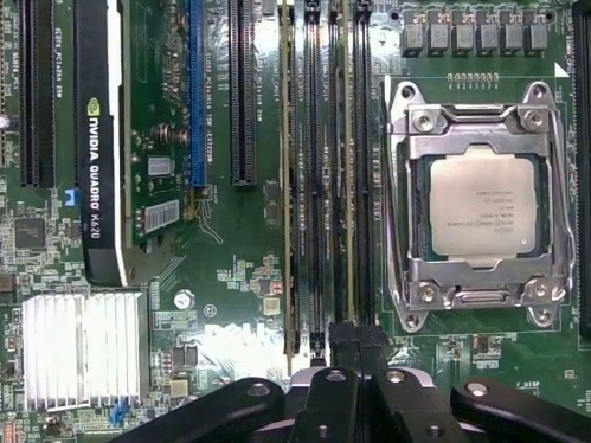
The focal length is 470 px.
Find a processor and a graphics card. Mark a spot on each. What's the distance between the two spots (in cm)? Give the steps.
Processor: pixel (479, 206), depth ≈ 18.9 cm
Graphics card: pixel (96, 113), depth ≈ 12.2 cm
Difference across the image ≈ 12.5 cm
Depth difference = 18.9 - 12.2 = 6.7 cm
Total distance = √(difference across the image² + depth difference²) = √(12.5² + 6.7²) = 14.2 cm
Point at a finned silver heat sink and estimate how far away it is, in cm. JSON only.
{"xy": [83, 347], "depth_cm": 17.9}
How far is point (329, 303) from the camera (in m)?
0.19
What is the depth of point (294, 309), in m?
0.19
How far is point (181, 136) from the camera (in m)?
0.17
